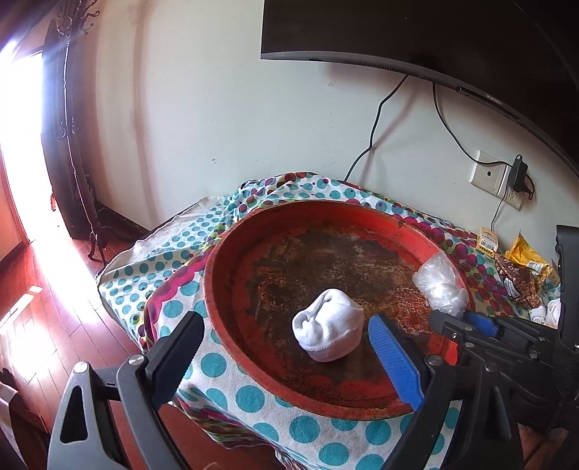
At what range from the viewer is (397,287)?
265 mm

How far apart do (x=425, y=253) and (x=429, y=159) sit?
252mm

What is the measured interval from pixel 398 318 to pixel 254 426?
19.1 centimetres

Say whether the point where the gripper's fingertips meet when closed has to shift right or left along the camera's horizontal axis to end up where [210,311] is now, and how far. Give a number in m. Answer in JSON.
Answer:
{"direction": "left", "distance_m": 0.064}

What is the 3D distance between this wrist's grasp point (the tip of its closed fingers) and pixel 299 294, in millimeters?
121

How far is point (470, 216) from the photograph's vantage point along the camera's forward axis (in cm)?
39.9

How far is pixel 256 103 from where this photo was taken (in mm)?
509

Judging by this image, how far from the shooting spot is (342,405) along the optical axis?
0.488 feet

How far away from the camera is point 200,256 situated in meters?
0.286

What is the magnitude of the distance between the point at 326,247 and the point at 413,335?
176 mm

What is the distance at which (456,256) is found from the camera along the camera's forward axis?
33.1 centimetres

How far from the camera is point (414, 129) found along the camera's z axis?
14.79 inches

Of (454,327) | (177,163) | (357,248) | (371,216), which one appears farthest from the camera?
(177,163)

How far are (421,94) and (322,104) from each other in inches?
9.31

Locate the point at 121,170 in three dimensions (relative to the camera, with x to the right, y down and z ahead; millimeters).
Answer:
(-1017, -487, 1029)

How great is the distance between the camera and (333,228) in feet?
1.197

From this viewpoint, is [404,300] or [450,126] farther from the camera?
[450,126]

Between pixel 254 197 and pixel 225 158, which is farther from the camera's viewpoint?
pixel 225 158

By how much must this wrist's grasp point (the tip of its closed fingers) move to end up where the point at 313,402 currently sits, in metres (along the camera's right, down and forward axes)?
(0.019, 0.066, -0.009)

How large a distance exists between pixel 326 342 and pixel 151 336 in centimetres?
21.9

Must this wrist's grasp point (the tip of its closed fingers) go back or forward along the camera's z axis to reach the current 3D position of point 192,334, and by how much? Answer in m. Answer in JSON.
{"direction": "back", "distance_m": 0.034}

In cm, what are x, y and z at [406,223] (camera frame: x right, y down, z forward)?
(19.9, -4.3, 32.5)

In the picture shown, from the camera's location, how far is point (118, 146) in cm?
92.6

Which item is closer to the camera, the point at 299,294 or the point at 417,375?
the point at 417,375

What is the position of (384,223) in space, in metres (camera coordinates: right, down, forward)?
(0.167, -0.045, 0.349)

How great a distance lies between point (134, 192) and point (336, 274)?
4.215ft

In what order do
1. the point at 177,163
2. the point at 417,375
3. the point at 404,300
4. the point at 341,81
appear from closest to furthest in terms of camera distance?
the point at 417,375, the point at 404,300, the point at 341,81, the point at 177,163
